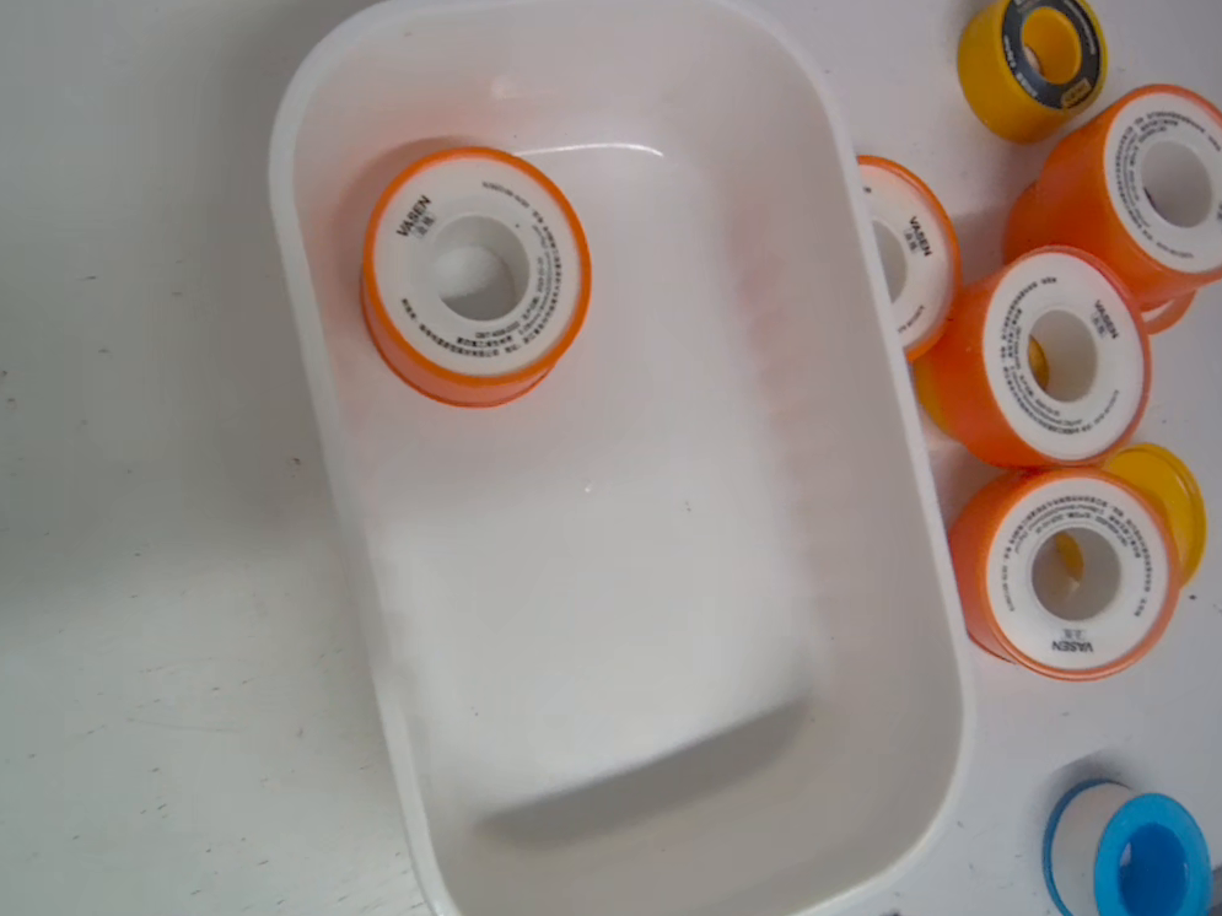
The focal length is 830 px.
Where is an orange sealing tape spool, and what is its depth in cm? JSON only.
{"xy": [472, 249], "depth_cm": 26.6}
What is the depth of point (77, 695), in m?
0.237
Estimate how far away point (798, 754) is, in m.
0.284
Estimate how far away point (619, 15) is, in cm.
23.3
